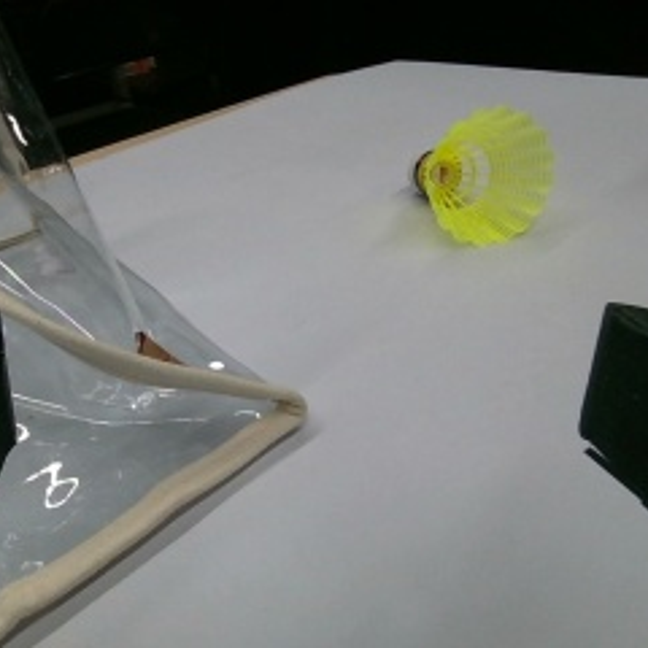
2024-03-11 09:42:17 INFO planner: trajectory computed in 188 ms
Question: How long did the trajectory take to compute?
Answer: It took 188 ms.

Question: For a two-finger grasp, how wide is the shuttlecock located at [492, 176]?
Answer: 0.065 m

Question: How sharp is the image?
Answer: The image is somewhat soft and grainy.

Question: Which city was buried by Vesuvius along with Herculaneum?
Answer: Pompeii

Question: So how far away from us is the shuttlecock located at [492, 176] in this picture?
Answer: 0.295 m

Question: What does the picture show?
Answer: A neon yellow shuttlecock lies on a white table near a clear plastic bag-like item with beige trim, with dark gripper parts at the edges.

